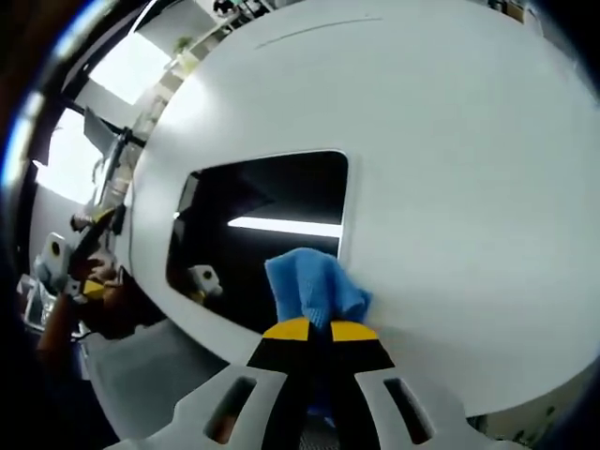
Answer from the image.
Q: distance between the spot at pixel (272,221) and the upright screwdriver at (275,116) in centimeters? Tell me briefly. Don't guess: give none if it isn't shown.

none

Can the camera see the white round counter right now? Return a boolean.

True

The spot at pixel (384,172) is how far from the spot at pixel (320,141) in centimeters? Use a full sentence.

The spot at pixel (320,141) and the spot at pixel (384,172) are 6.7 cm apart.

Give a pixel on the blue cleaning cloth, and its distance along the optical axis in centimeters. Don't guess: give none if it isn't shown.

(314,286), 10.6 cm

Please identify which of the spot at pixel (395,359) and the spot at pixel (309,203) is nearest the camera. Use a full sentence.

When the spot at pixel (395,359) and the spot at pixel (309,203) are compared by distance to the camera, the closer is the spot at pixel (395,359).

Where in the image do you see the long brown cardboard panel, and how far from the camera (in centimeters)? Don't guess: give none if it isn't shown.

none

